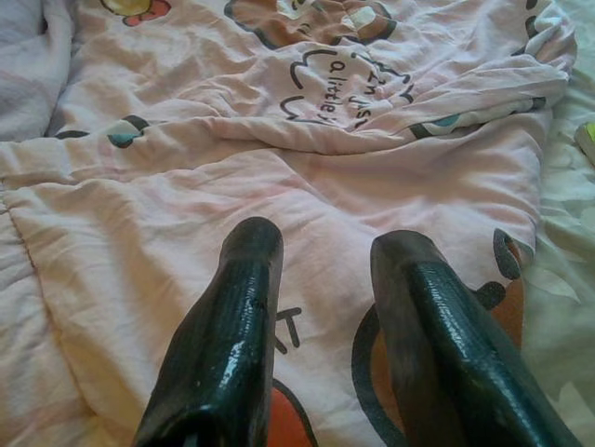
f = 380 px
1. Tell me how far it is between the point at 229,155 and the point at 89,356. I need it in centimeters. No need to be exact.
Approx. 16 cm
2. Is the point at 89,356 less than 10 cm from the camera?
Nope
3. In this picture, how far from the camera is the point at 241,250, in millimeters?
Approx. 85 mm
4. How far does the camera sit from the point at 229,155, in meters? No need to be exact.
Approx. 0.29 m
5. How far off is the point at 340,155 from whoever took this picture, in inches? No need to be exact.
Approx. 11 in
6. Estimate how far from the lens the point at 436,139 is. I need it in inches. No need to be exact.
Approx. 11 in
